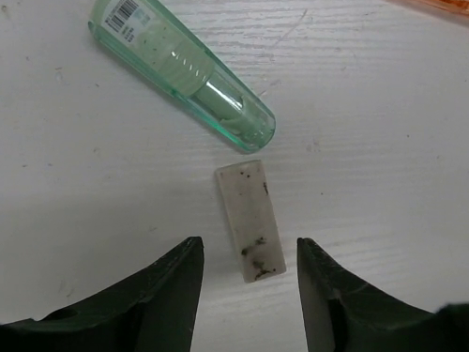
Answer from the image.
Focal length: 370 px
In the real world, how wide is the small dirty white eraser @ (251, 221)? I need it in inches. 0.8 in.
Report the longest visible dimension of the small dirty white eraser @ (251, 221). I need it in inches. 2.1 in.
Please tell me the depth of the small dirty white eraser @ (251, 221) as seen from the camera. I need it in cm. 16.6 cm.
